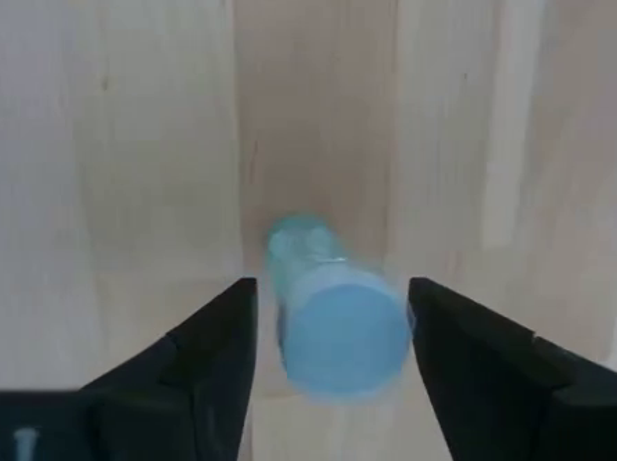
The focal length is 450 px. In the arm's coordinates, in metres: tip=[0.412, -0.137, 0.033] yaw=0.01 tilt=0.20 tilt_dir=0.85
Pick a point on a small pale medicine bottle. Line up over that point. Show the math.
Small pale medicine bottle: at (341, 337)
Spot straight below the gripper: (328, 307)
Gap right in the image ≈ -0.001 m
Gap up in the image ≈ 0.000 m
Image right, in the arm's axes = (cos(yaw), sin(yaw)) = (cos(0.01), sin(0.01)) = (1.000, 0.010)
Image up, in the arm's axes = (-sin(yaw), cos(yaw)) = (-0.010, 1.000)
Move = gap right · image right + gap up · image up = -0.001 · (1.000, 0.010) + 0.000 · (-0.010, 1.000) = (-0.001, 0.000) m
Goal = tip + move = (0.412, -0.137) + (-0.001, 0.000) = (0.411, -0.137) m
Length of the move = √((-0.001)² + 0.000²) = 0.001 m
Lined up before moving (within 0.02 m)? 0.001 < 0.02, so yes
